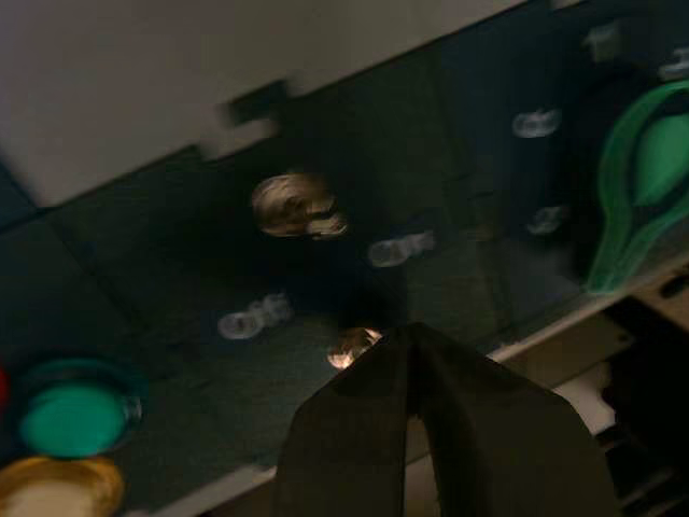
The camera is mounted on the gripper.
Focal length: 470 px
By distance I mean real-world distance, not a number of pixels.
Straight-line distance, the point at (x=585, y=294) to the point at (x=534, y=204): 48 mm.
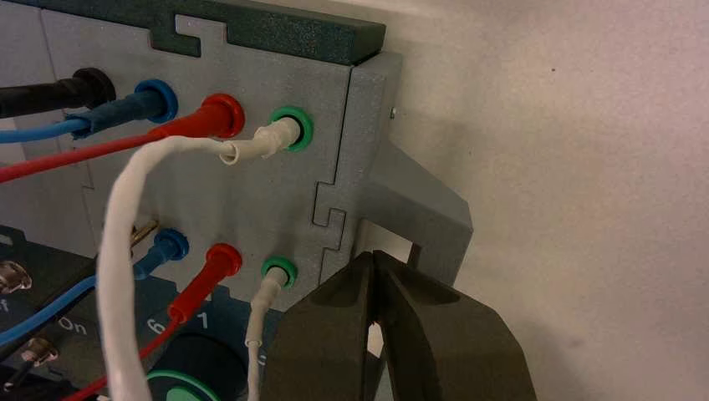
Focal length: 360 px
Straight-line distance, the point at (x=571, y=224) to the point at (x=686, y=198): 36 mm.
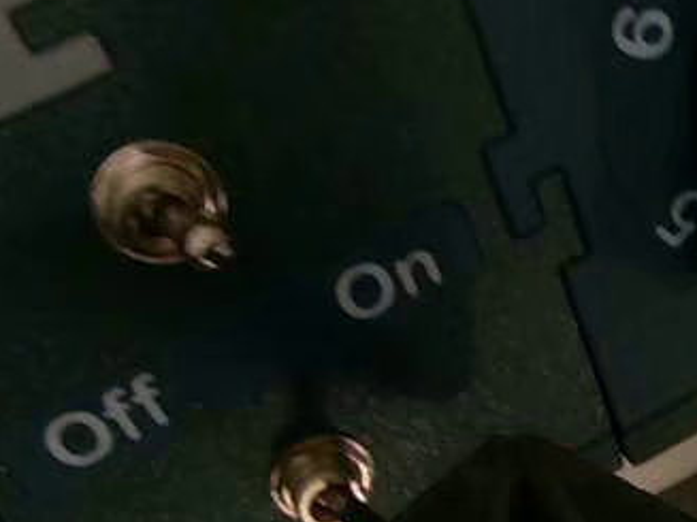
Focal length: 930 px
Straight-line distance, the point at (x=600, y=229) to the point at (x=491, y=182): 21 mm.
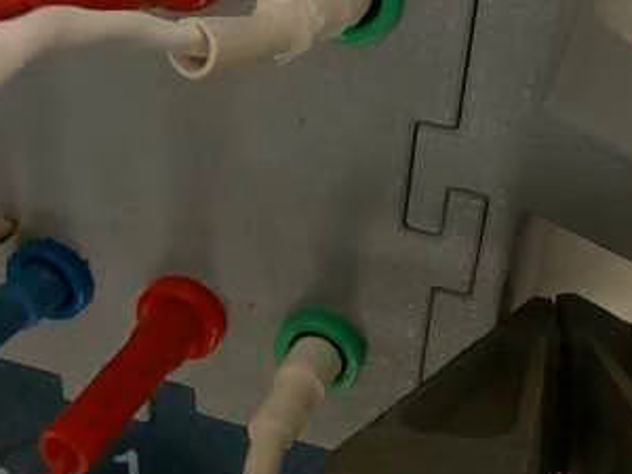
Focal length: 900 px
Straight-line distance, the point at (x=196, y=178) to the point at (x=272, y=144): 13 mm.
